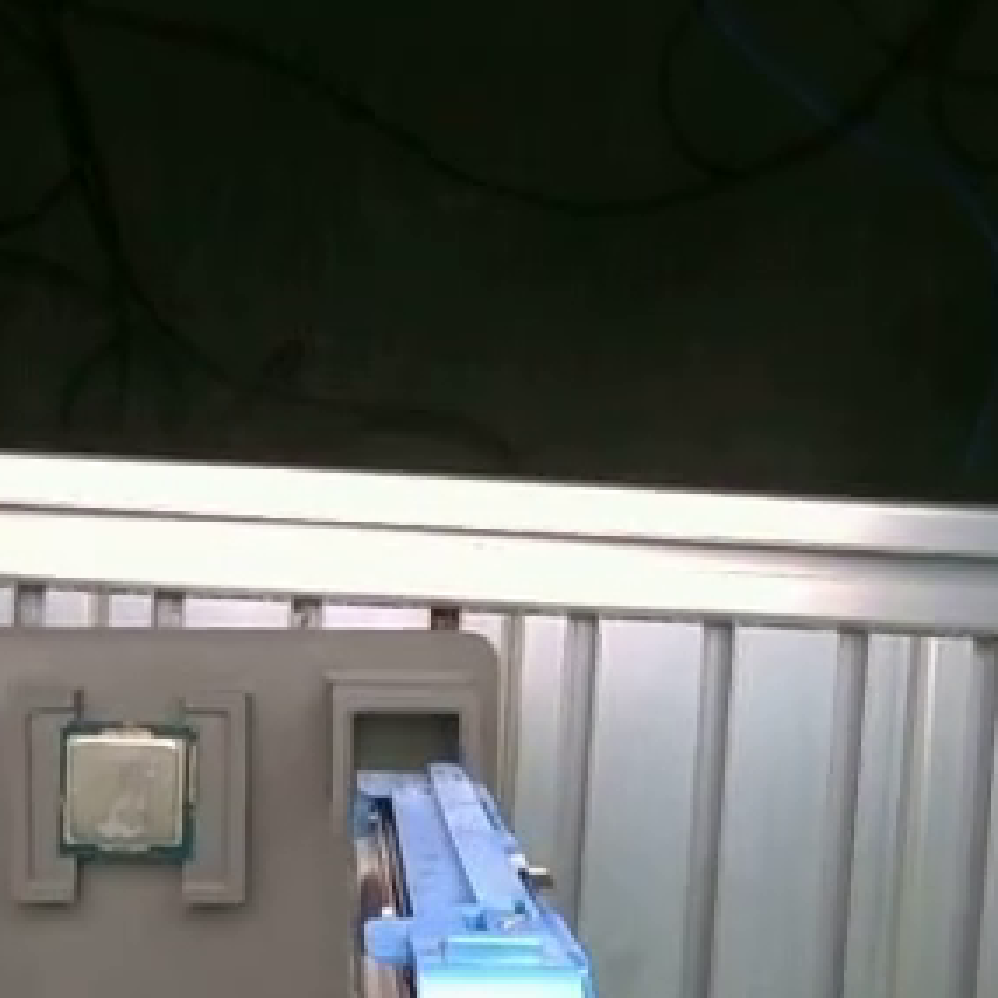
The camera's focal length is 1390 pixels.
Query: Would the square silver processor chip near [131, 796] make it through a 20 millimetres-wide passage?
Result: no
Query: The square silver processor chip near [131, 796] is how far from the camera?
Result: 14.9 inches
